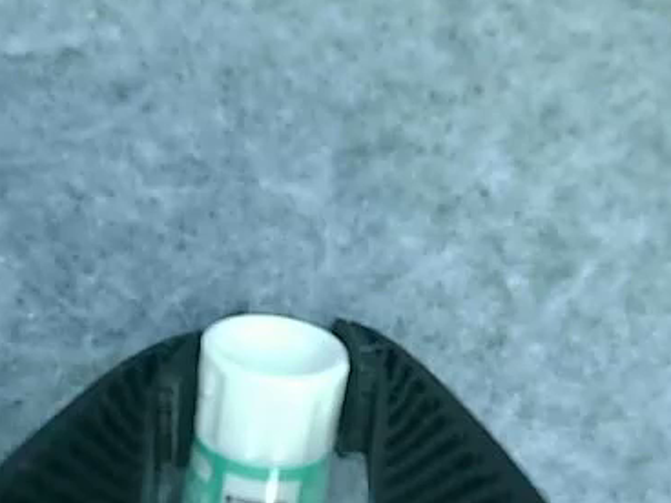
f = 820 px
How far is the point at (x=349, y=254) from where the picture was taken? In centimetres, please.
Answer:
About 12.2 centimetres.
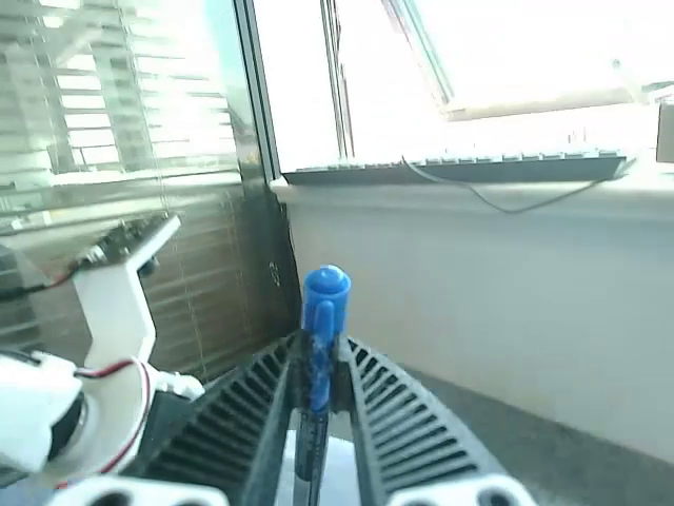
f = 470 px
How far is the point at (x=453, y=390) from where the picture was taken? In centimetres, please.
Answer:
About 64.5 centimetres.
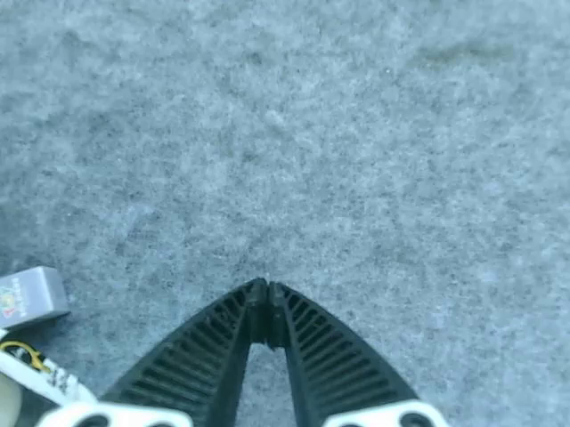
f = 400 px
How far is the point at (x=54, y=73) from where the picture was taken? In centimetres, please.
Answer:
About 15.5 centimetres.
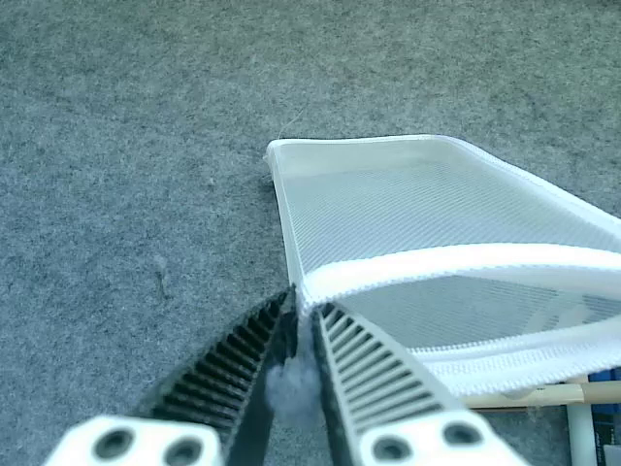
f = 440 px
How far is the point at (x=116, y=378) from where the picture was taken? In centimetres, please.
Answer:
About 29.9 centimetres.
